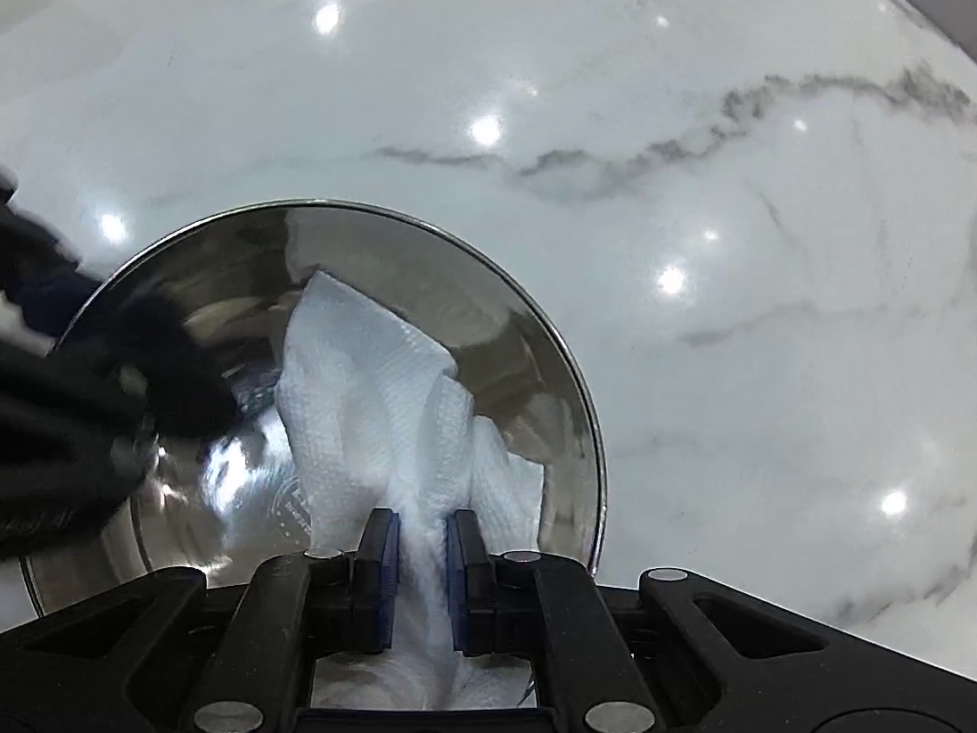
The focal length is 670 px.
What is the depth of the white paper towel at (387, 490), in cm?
14.8
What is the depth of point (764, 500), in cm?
20.1
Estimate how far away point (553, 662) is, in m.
0.068
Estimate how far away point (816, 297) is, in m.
0.225
